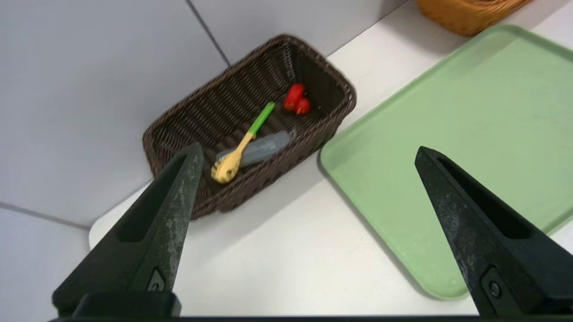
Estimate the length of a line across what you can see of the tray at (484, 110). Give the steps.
True span ≈ 25.1 cm
Opposite edges: (422, 74), (525, 217)
Apparent span = √((525 − 422)² + (217 − 74)²) = 176 px
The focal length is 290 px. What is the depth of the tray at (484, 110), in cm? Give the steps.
Depth = focal length × true span / apparent span = 290 × 25.1 / 176 = 41.4 cm
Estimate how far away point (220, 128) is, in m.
0.515
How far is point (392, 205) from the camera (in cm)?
39.4
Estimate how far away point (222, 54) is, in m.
0.449
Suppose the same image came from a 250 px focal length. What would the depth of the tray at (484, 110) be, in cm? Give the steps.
Depth = focal length × true span / apparent span = 250 × 25.1 / 176 = 35.7 cm
